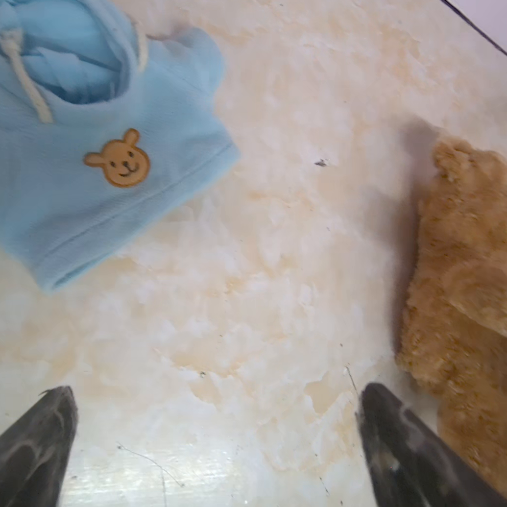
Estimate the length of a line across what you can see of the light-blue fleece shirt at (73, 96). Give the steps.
True size: about 16.0 cm
Edge pixels: (9, 251), (113, 4)
Size in pixels = sqrt((113 - 9)^2 + (251 - 4)^2) = 268 px
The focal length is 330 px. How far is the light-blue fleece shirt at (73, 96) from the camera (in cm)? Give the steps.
Distance = focal length * true size / size in pixels = 330 * 16.0 / 268 = 19.7 cm
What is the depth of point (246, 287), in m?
0.262
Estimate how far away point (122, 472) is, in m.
0.205
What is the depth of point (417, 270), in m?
0.339
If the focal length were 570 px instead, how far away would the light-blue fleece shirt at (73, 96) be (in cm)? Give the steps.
Distance = focal length * true size / size in pixels = 570 * 16.0 / 268 = 34.0 cm
